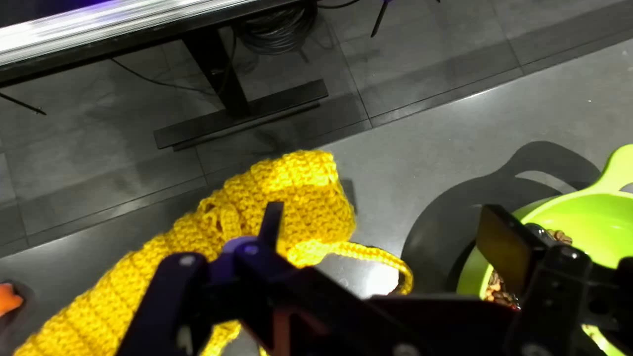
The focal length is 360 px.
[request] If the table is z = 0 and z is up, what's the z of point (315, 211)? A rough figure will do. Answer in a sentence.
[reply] It's 64 millimetres up.
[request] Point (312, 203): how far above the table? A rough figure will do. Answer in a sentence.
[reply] Its height is 64 millimetres.
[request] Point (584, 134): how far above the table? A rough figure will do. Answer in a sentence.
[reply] It's 0 millimetres up.
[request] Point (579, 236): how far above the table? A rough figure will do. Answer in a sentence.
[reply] Its height is 24 millimetres.
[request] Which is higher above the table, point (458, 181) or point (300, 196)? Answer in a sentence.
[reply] It's point (300, 196).
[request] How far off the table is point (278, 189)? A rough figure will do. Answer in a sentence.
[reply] It's 62 millimetres up.
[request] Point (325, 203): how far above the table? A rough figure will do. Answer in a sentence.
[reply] Its height is 63 millimetres.
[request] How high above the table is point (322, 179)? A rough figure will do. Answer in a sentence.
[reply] Its height is 62 millimetres.
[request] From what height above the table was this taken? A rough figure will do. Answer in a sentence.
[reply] The camera is at 321 millimetres.
